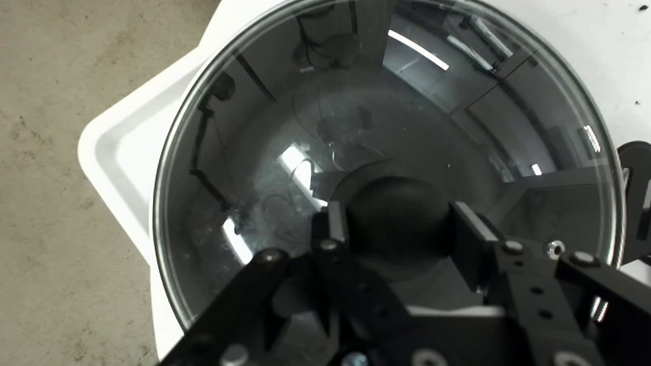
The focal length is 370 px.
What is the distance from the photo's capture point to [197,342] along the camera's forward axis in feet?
0.278

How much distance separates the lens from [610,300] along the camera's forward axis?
104 mm

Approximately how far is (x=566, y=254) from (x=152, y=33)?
112.6 centimetres

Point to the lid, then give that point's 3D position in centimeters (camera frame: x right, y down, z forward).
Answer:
(407, 126), at (4.7, -3.3, 21.8)

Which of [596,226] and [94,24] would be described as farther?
[94,24]

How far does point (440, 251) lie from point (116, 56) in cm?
111.6

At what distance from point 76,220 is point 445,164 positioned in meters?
1.101

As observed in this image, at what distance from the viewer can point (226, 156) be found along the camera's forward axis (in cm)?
22.1

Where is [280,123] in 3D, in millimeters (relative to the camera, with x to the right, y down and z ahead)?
(-27, -36, 221)

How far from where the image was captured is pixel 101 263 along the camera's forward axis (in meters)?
1.016

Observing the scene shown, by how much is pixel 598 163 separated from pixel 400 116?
0.109 m

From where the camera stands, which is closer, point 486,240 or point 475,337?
point 475,337

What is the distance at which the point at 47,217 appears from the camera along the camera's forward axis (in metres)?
1.018

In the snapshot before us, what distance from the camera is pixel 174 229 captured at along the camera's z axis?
0.211 m

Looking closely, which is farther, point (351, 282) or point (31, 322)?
point (31, 322)

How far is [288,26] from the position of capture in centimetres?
21.5

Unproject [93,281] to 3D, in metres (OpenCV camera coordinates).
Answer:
(-0.632, 0.266, 1.017)

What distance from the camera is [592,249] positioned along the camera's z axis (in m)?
0.200
